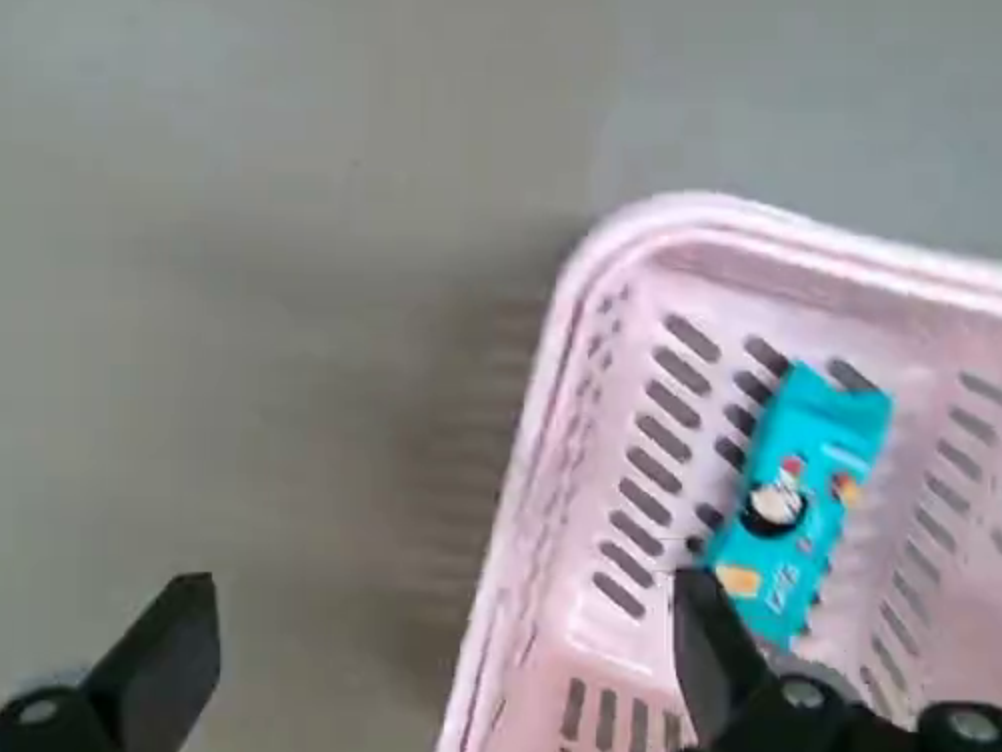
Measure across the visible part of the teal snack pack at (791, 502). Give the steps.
Real size ≈ 4.8 cm
Endpoints: (743, 481), (840, 523)
Size in pixels = √((840 - 743)² + (523 - 481)²) = 106 px
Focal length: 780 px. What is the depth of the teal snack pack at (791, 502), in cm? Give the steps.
Depth = focal length × real size / size in pixels = 780 × 4.8 / 106 = 35.3 cm
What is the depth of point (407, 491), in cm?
43.7
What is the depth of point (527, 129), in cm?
40.4
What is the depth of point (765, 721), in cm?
9.1
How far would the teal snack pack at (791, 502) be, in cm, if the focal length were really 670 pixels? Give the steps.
Depth = focal length × real size / size in pixels = 670 × 4.8 / 106 = 30.3 cm
